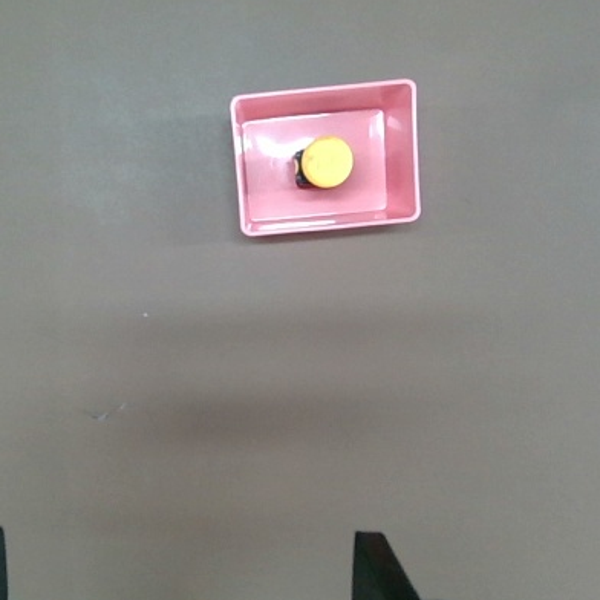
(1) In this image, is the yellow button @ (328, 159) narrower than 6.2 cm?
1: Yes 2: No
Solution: 1
